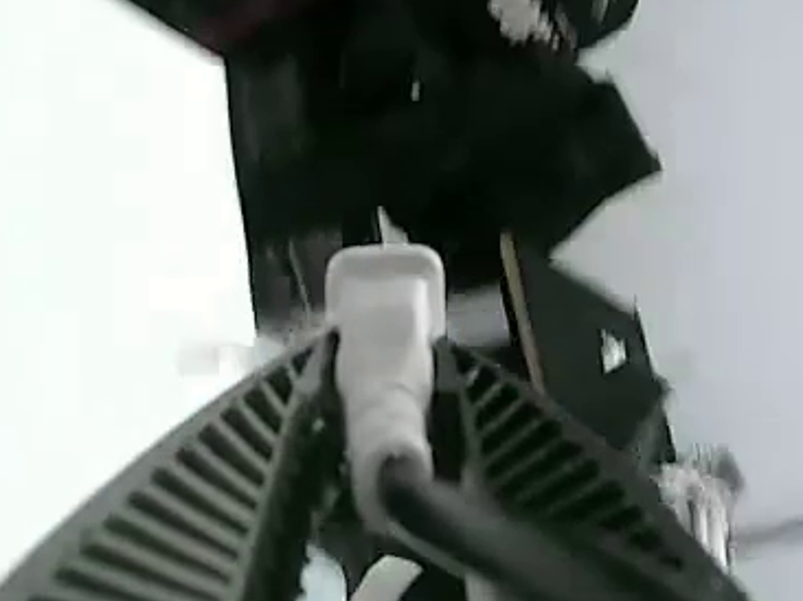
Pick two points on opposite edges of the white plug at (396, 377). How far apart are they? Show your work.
Actual size ≈ 1.1 cm
Edges: (336, 377), (433, 377)
Size in pixels = 433 - 336 = 97 px
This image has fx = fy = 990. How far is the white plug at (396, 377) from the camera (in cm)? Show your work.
Depth = focal length × actual size / size in pixels = 990 × 1.1 / 97 = 11.2 cm
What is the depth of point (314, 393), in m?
0.112
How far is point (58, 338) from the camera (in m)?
0.576
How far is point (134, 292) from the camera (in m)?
0.654
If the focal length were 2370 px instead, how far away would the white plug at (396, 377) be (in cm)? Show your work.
Depth = focal length × actual size / size in pixels = 2370 × 1.1 / 97 = 26.9 cm
